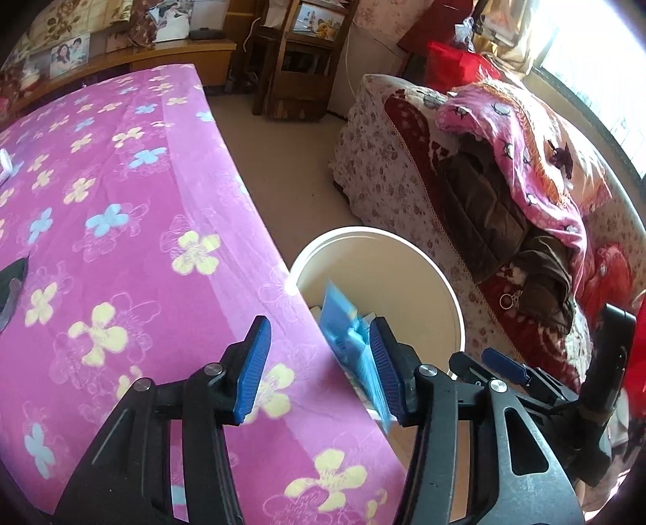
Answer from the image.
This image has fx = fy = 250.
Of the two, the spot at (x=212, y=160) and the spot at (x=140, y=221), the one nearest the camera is the spot at (x=140, y=221).
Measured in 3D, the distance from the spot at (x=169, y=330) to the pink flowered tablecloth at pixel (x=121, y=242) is 8.5 centimetres.
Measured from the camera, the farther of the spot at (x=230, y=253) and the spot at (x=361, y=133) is the spot at (x=361, y=133).
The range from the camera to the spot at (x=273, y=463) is 10.8 centimetres.
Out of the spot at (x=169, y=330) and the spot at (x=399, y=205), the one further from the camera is the spot at (x=399, y=205).
